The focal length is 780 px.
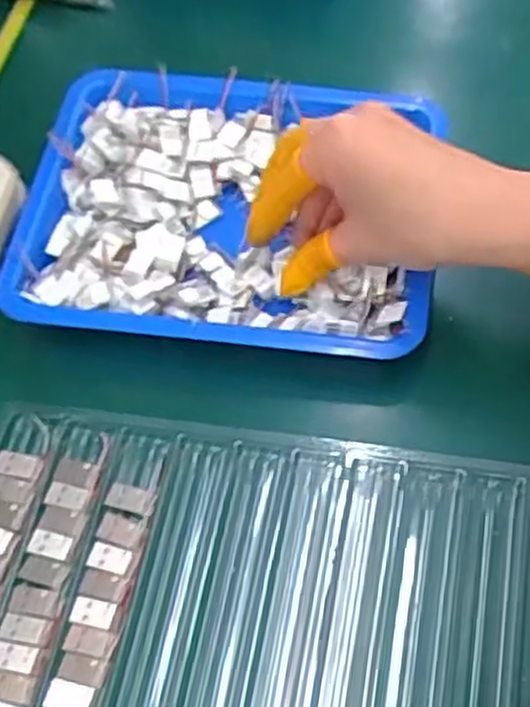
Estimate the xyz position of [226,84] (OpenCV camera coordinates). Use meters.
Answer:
(-0.018, -0.150, 0.479)

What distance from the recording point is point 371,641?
1.084ft

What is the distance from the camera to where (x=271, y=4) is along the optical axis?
63.8cm

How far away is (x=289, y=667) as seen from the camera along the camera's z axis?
329 mm

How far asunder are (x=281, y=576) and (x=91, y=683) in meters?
0.093

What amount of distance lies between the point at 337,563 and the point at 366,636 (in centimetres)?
3.6

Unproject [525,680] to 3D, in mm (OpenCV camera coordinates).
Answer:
(114, 143, 312)

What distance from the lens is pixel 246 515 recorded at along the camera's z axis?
367 mm

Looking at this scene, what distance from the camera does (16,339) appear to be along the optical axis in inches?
16.25

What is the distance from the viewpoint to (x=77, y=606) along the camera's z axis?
0.345 metres

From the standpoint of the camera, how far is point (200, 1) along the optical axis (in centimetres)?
65.0

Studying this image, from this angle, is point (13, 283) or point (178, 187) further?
point (178, 187)

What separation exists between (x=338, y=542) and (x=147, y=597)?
0.295 feet

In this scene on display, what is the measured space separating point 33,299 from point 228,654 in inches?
8.11

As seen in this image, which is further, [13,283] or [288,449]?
[13,283]

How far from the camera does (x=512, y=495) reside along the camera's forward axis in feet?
1.142

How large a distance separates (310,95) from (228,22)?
0.729ft

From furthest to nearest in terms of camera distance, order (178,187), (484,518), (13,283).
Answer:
(178,187) → (13,283) → (484,518)

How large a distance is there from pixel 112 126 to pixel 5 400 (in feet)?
0.555

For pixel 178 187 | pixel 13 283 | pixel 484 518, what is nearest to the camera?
pixel 484 518

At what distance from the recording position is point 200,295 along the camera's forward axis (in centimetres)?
41.8

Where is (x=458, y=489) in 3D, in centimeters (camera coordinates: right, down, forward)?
(9.2, 6.5, 35.3)
